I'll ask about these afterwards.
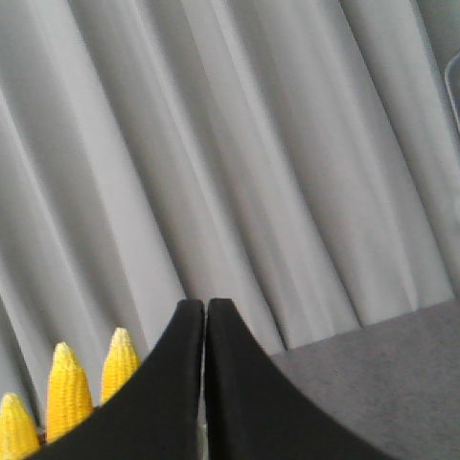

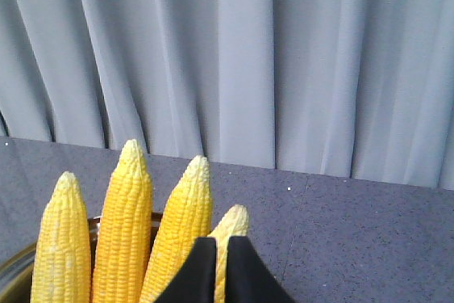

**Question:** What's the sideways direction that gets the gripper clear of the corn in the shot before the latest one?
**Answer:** Right.

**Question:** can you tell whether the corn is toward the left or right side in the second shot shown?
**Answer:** Left.

